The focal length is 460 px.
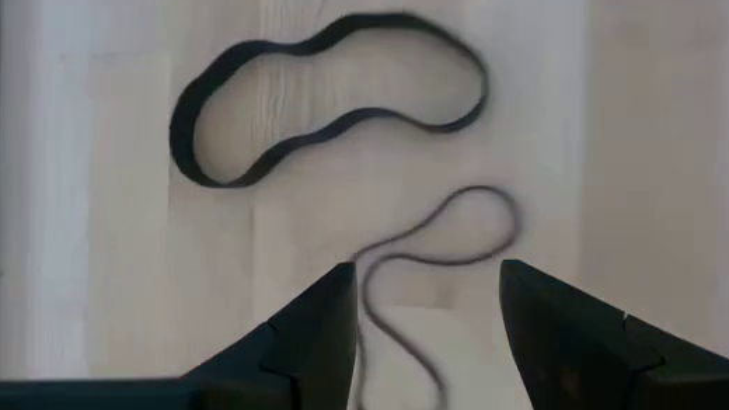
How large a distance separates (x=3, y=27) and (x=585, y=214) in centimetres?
31.1

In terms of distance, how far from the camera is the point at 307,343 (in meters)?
0.067

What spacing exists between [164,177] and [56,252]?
7.8cm

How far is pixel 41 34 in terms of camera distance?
0.807ft

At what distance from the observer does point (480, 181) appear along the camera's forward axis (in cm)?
18.3

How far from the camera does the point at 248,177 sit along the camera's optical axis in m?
0.213

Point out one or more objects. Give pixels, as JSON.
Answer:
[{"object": "thin dark floppy rubber band", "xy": [375, 267]}]

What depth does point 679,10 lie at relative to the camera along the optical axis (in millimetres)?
162

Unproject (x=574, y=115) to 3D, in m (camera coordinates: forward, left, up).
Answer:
(0.173, -0.082, 0.035)

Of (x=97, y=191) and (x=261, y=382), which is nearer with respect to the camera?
(x=261, y=382)

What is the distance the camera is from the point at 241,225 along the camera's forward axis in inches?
8.44

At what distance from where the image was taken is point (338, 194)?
201 mm

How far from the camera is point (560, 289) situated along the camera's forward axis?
8.5 centimetres

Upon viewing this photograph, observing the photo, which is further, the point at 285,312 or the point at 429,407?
the point at 429,407

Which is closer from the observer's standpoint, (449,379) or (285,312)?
(285,312)

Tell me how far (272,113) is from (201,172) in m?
0.046

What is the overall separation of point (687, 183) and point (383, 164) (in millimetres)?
117

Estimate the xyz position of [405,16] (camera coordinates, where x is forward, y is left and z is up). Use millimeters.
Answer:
(190, -18, 80)
